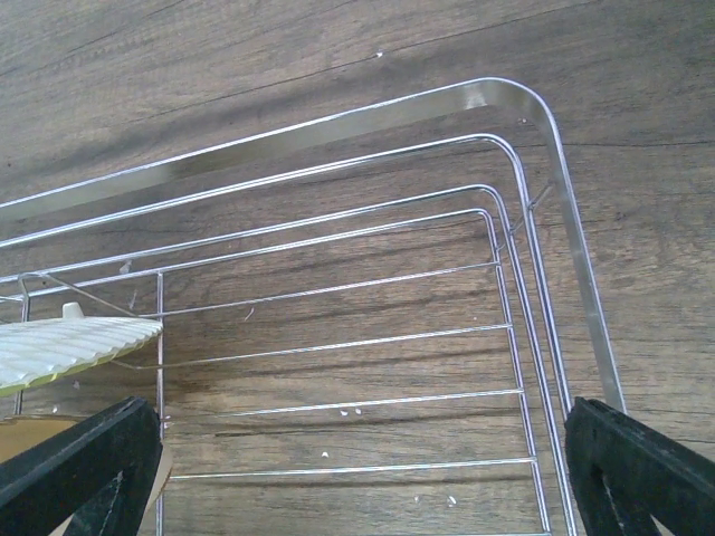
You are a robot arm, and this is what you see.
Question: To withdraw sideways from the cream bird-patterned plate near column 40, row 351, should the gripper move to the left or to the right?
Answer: Right.

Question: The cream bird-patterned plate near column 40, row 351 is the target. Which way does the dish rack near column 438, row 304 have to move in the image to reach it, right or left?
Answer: Left.

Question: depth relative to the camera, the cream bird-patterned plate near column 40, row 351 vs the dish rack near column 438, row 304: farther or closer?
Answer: Closer.

